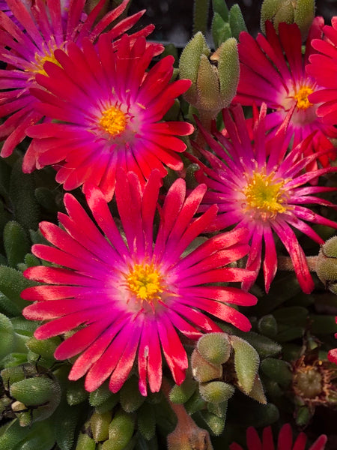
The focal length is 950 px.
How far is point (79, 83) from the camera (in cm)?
17.5
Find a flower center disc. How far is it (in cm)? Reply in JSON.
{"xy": [264, 196], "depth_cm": 18.7}
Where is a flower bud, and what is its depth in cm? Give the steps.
Pixel: (210, 74)
Edges: (201, 33), (213, 118)
Size in pixels = sqrt((213 - 201)**2 + (118 - 33)**2) = 86 px
Actual size ~ 1.6 cm
Depth = focal length * actual size / size in pixels = 950 * 1.6 / 86 = 17.7 cm
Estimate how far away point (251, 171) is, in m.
0.191
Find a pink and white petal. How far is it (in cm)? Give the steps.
Pixel: (150, 358)
Edges: (146, 394), (149, 320)
Size in pixels = sqrt((149 - 146)**2 + (394 - 320)**2) = 74 px
Actual size ~ 1.3 cm
Depth = focal length * actual size / size in pixels = 950 * 1.3 / 74 = 16.7 cm
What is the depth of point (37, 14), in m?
0.195
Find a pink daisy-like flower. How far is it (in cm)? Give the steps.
Pixel: (134, 283)
Edges: (35, 334), (244, 231)
Size in pixels = sqrt((244 - 35)**2 + (334 - 231)**2) = 233 px
Actual size ~ 4.2 cm
Depth = focal length * actual size / size in pixels = 950 * 4.2 / 233 = 17.1 cm
